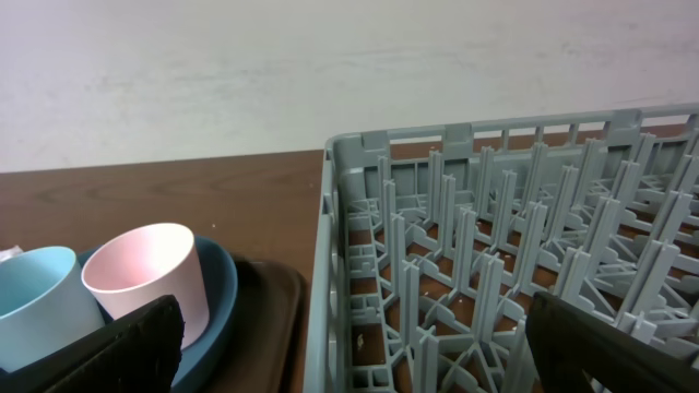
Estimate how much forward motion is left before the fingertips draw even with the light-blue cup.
About 0.105 m along the axis.
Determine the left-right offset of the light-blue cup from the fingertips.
It comes to 0.196 m to the left.
